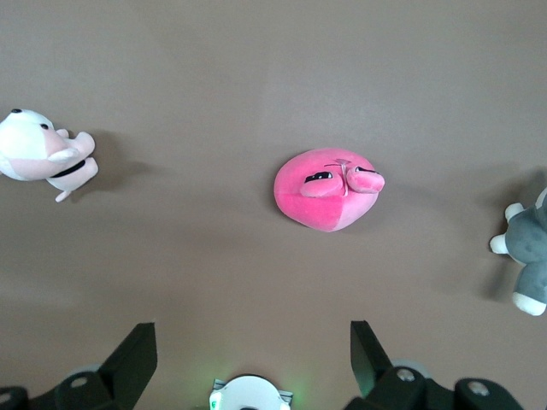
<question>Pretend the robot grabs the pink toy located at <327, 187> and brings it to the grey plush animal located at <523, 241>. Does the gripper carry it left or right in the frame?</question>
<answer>Right</answer>
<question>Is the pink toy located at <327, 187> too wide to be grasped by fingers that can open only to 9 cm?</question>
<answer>Yes</answer>
